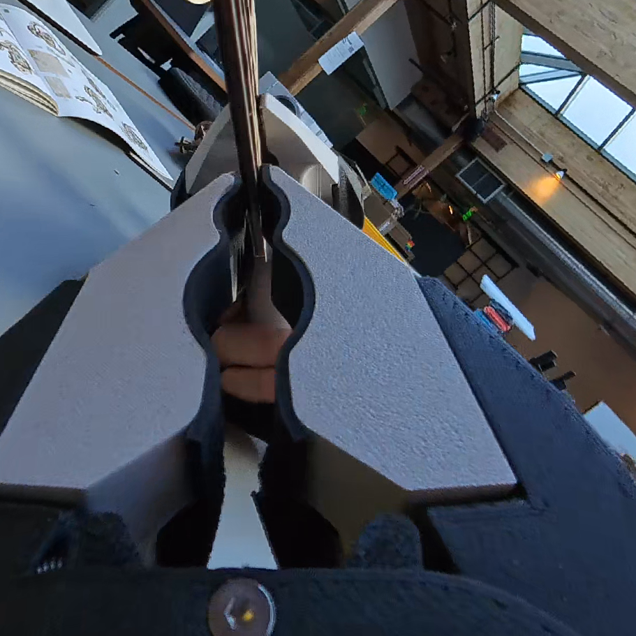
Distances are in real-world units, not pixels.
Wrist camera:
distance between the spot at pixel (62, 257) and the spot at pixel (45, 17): 41.9 centimetres
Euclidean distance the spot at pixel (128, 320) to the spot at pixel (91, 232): 22.2 centimetres
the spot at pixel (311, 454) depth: 7.4 centimetres
